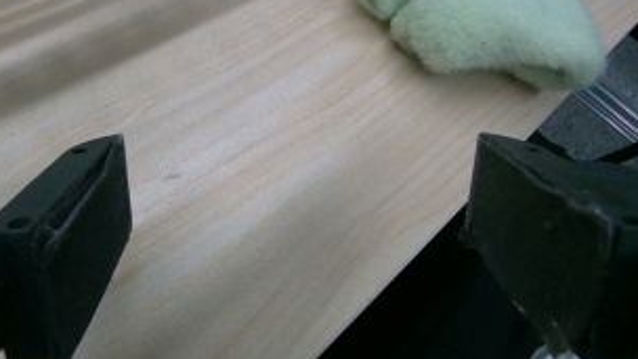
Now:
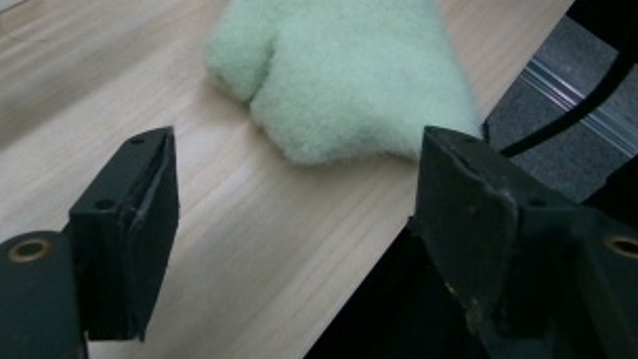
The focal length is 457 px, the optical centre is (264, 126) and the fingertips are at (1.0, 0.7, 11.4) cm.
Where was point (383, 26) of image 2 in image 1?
out of view
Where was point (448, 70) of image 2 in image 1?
[575, 5]
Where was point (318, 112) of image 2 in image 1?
[464, 21]
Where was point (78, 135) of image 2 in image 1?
[243, 30]
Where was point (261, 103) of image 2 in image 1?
[406, 17]
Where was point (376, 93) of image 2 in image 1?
[517, 9]
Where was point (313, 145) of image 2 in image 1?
[458, 50]
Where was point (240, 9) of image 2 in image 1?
out of view
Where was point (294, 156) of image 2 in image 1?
[436, 62]
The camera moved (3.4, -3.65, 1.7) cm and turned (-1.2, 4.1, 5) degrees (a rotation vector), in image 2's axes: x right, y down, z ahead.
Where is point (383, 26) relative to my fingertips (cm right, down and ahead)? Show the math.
Same point in image 1: out of view, so can't triangulate
Depth ≈ 14.6 cm
Right of the camera = (x − centre x) × depth / focal length = (383 − 264) × 14.6 / 457 = 3.8 cm
Down from the camera = (y − centre y) × depth / focal length = (26 − 126) × 14.6 / 457 = -3.2 cm
Offset = (right, down, depth) − fingertips = (3.8, -3.2, 14.6) − (1.0, 0.7, 11.4) = (2.8, -3.9, 3.2) cm
Between the fingers? no
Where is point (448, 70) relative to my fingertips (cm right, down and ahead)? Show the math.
Same point in image 1: (575, 5)
Lens distortion: small
Without the rotation = (575, 5) rotated by (1.2, -4.1, -5) degrees = (520, -24)
Shift in y = -24 − 70 = -94 px
Pixels from centre = -24 − 126 = -150 px
Depth = (focal length × move down − pixels from centre × move ahead) / shift = (457 × (-3.65) − (-150) × 1.7) / (-94) = (-1668.05 − (-255)) / (-94) = -1413.05 / (-94) = 15.0 cm
Right of the camera = (x − centre x) × depth / focal length = (448 − 264) × 15.0 / 457 = 6.0 cm
Down from the camera = (y − centre y) × depth / focal length = (70 − 126) × 15.0 / 457 = -1.8 cm
Offset = (right, down, depth) − fingertips = (6.0, -1.8, 15.0) − (1.0, 0.7, 11.4) = (5.0, -2.5, 3.6) cm
Between the fingers? no
